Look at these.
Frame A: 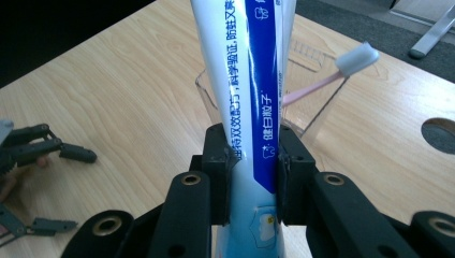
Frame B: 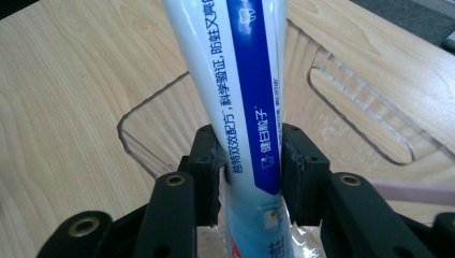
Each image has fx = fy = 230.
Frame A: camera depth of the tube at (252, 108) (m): 0.080
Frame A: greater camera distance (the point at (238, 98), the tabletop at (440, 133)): tabletop at (440, 133)
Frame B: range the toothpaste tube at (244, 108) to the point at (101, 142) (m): 0.190
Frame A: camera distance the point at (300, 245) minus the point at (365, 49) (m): 0.059
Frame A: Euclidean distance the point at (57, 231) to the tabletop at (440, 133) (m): 0.455
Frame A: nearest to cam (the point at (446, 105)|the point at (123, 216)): point at (123, 216)
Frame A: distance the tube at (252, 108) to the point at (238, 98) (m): 0.006
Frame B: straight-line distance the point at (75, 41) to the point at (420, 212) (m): 0.387
